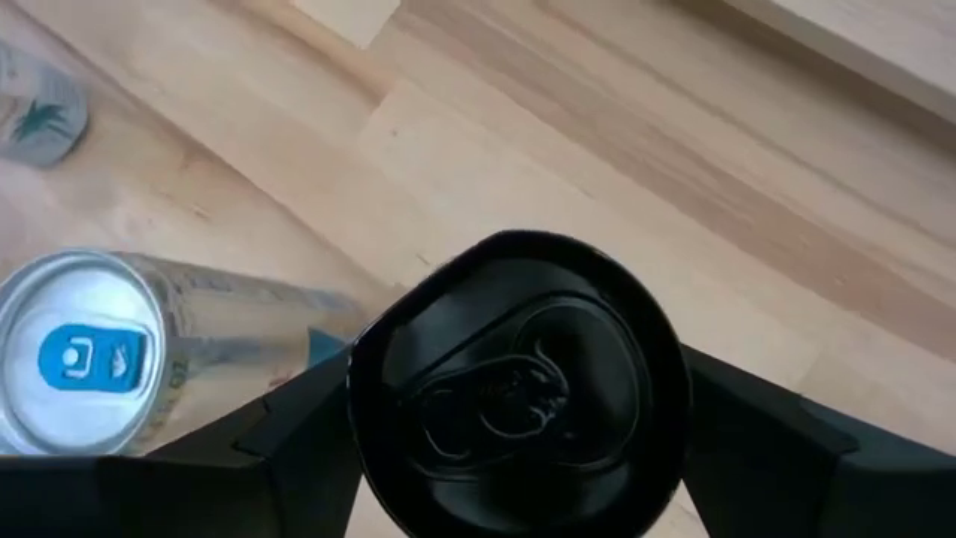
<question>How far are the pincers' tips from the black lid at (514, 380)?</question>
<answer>~2.8 centimeters</answer>
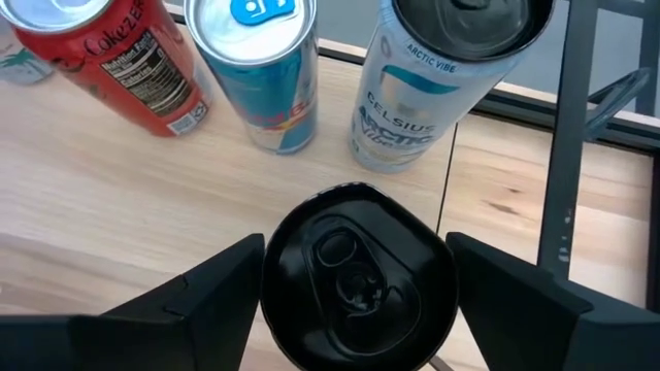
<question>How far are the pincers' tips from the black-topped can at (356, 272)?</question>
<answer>~1.9 centimeters</answer>
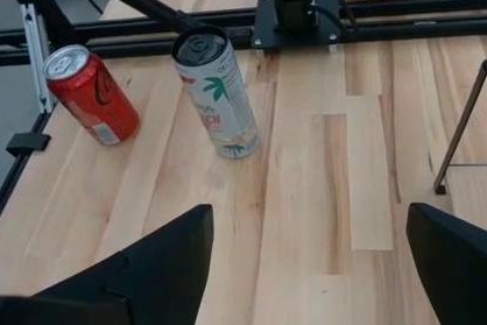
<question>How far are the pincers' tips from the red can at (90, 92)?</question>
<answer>~40.9 centimeters</answer>
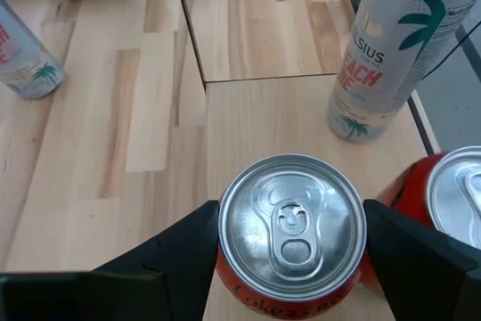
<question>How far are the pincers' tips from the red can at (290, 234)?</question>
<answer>~1.1 centimeters</answer>
